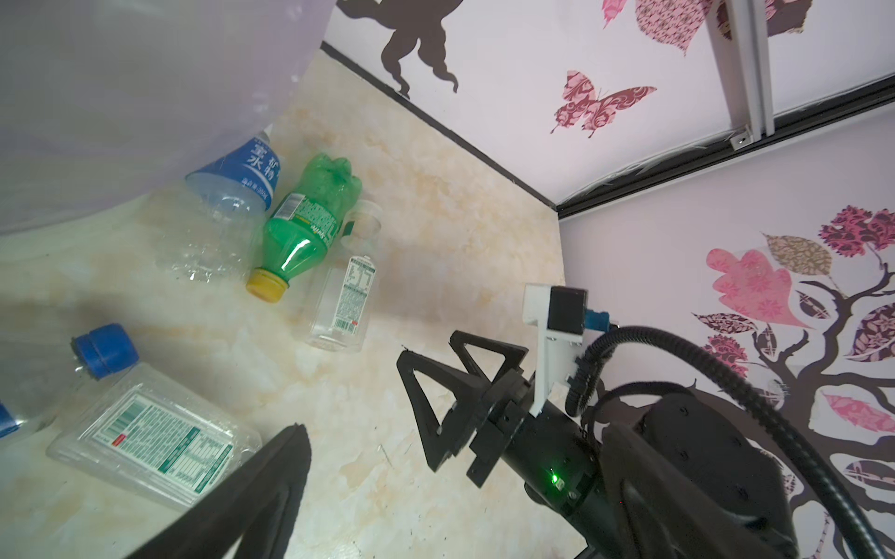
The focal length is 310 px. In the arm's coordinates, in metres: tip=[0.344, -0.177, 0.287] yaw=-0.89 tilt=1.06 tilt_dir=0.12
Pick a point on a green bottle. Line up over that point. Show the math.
Green bottle: pixel (299, 227)
Spot straight below the gripper: (235, 412)
Gap right in the image ≈ 0.008 m
Gap up in the image ≈ 0.152 m
Image right, in the arm's axes = (cos(yaw), sin(yaw)) = (cos(-0.89), sin(-0.89)) = (0.629, -0.777)
Image up, in the arm's axes = (-sin(yaw), cos(yaw)) = (0.777, 0.629)
Move = gap right * image right + gap up * image up = 0.008 * (0.629, -0.777) + 0.152 * (0.777, 0.629) = (0.123, 0.089) m
New position = tip + move = (0.344, -0.177) + (0.123, 0.089) = (0.467, -0.088) m
Length of the move = sqrt(0.123^2 + 0.089^2) = 0.152 m
Lined up before the move (within 0.02 m)? 0.152 >= 0.02, so no
